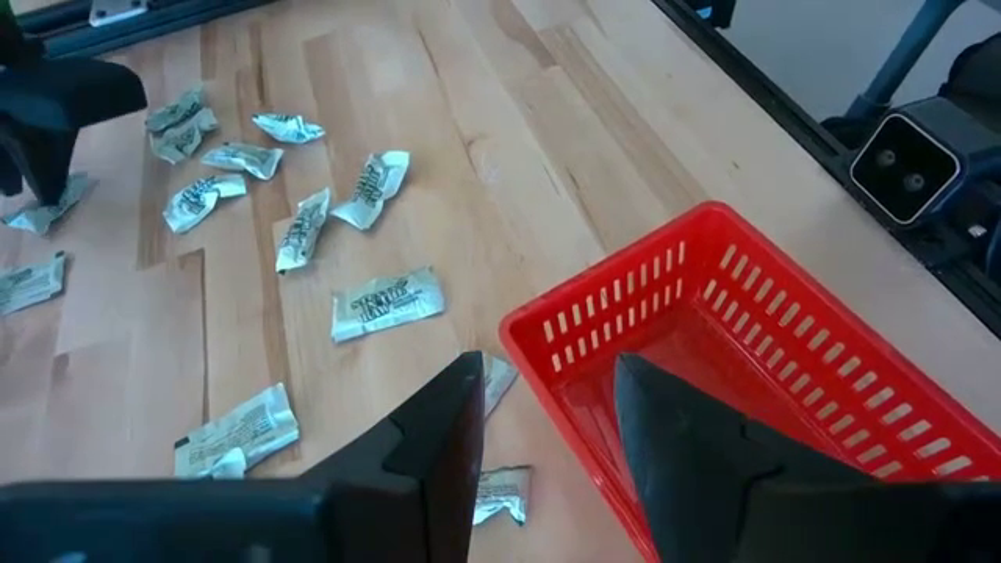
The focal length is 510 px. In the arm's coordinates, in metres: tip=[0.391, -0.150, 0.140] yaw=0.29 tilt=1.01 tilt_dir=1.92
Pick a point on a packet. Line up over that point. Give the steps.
Packet: at (391, 302)
Where the gripper would land: (560, 517)
Offset right in the picture ≈ -0.083 m
Offset up in the picture ≈ 0.106 m
Picture right, in the arm's axes = (cos(yaw), sin(yaw)) = (cos(0.29), sin(0.29)) = (0.958, 0.286)
Picture up, in the arm's axes = (-sin(yaw), cos(yaw)) = (-0.286, 0.958)
Move = offset right * picture right + offset up * picture up = -0.083 * (0.958, 0.286) + 0.106 * (-0.286, 0.958) = (-0.110, 0.078) m
New position = tip + move = (0.391, -0.150) + (-0.110, 0.078) = (0.281, -0.072) m
Length of the move = sqrt((-0.110)^2 + 0.078^2) = 0.135 m
Lined up before moving (within 0.02 m)? 0.135 >= 0.02, so no
